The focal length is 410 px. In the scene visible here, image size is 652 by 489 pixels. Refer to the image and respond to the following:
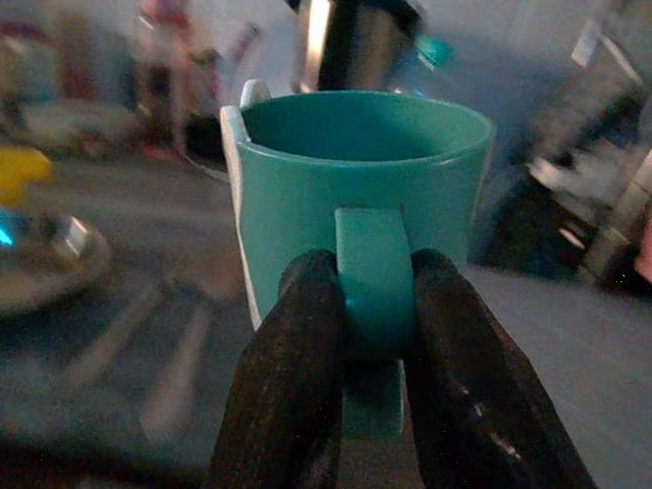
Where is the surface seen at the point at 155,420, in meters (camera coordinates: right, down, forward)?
(-0.089, 0.095, 0.213)

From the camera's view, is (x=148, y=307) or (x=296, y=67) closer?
(x=148, y=307)

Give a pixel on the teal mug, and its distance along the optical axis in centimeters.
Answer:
(357,182), 8.7 centimeters

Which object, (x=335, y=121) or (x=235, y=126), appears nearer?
(x=235, y=126)

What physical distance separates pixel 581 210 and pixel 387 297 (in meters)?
0.56

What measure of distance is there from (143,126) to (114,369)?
540 mm

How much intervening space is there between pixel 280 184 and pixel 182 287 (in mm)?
246

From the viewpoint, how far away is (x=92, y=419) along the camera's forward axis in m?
0.21

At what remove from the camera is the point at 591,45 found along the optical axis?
0.63 meters

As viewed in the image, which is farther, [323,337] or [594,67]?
[594,67]

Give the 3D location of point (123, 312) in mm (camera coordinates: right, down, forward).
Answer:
(-136, 51, 278)

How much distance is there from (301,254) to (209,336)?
203 mm

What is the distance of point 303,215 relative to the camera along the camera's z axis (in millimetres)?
96

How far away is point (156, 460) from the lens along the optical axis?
7.98 inches

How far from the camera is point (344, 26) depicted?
541mm

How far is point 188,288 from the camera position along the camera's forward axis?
314 mm

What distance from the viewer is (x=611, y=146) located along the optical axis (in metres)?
0.54

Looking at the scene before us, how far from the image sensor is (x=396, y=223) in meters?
0.09
